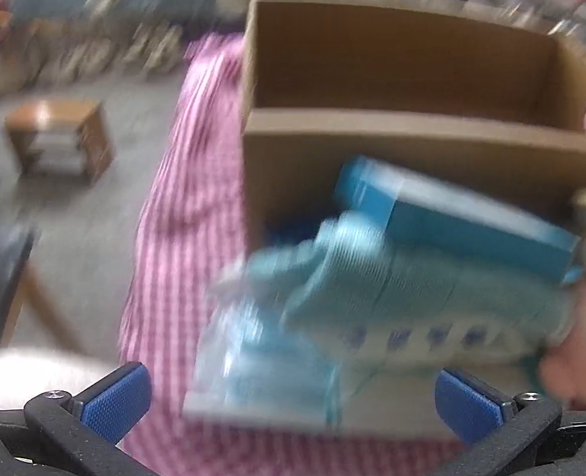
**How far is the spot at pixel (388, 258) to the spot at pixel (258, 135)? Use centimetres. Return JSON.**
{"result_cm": 9.3}

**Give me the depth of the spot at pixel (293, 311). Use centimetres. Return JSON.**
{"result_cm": 15.3}

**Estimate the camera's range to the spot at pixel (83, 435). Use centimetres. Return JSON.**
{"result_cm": 7.1}

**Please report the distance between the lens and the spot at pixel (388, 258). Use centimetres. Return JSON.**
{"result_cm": 15.3}

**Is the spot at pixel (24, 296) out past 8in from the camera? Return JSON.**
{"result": true}

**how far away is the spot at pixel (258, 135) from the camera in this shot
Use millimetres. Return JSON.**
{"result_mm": 208}

